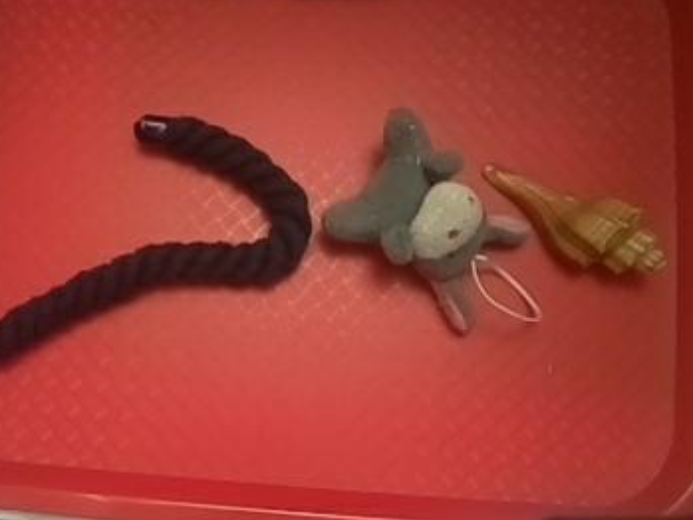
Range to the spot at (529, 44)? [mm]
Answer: ~334 mm.
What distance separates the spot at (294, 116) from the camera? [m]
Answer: ~0.310 m.
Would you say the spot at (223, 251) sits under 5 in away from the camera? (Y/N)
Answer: N.
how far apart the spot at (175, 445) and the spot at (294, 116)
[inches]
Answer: ~6.3 in.
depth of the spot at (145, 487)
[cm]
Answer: ~26.1 cm.
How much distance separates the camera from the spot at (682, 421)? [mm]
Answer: ~307 mm.
